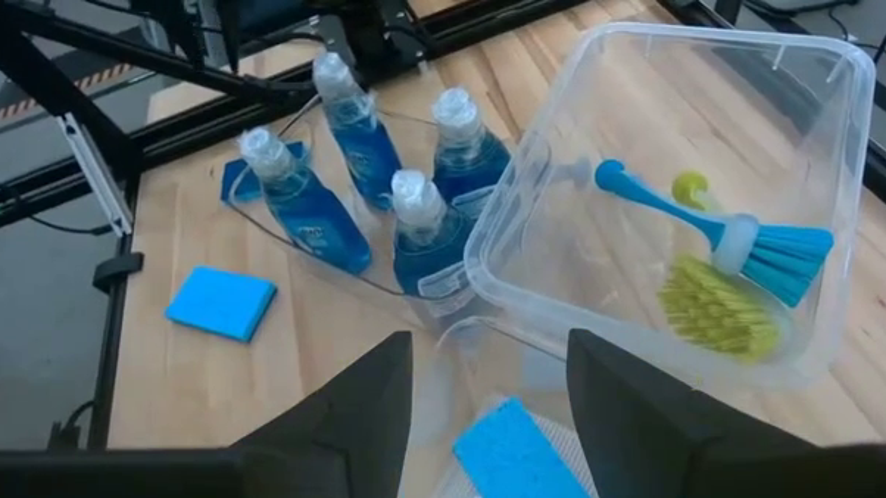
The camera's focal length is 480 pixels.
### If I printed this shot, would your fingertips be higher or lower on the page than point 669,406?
higher

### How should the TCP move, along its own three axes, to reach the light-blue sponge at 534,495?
4.9 cm to the right / 20.3 cm down / 15.3 cm forward

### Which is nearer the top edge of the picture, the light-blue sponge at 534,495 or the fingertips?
the fingertips

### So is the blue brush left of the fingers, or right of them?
right

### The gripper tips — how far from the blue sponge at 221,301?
44.4 cm

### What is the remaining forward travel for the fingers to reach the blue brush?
12.0 cm

